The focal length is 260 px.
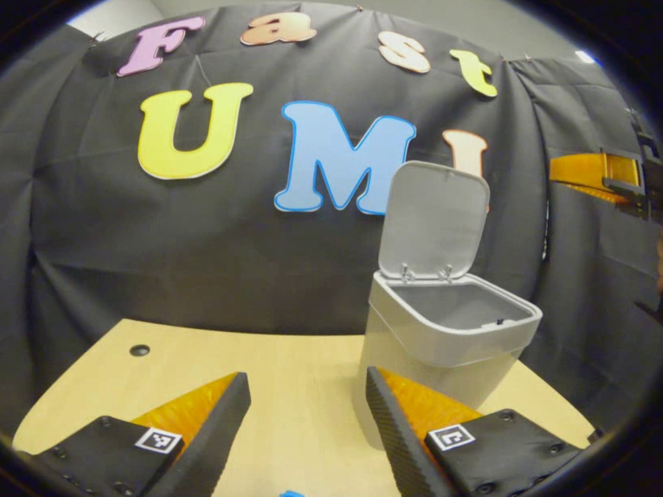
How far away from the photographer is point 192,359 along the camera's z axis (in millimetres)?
520

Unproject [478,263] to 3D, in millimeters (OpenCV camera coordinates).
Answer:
(538, 53, 831)

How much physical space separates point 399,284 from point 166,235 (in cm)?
62.0

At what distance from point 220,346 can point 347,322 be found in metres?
0.390

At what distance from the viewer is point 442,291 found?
0.485 metres

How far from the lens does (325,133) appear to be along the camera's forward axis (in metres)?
0.671

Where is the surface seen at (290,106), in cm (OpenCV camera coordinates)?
(-10.4, -47.2, 63.9)

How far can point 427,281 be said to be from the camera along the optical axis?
48.4 cm

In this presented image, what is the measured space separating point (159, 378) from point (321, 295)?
0.509 meters

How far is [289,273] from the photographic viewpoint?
70.8 cm

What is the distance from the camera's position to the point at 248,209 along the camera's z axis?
2.163ft

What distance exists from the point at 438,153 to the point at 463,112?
0.886 ft

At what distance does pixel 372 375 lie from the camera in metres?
0.132

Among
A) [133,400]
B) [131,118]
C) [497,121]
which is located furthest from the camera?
[497,121]

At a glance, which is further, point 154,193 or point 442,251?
point 154,193

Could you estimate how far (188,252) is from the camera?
0.640 m

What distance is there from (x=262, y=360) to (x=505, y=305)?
0.566 meters

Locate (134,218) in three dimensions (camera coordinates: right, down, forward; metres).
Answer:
(-0.567, -0.111, 0.587)

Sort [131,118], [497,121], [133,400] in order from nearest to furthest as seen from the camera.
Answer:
[133,400], [131,118], [497,121]

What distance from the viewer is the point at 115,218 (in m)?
0.571

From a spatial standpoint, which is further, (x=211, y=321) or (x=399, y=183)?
(x=211, y=321)

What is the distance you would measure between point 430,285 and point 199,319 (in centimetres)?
64.6

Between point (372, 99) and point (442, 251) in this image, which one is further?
point (372, 99)
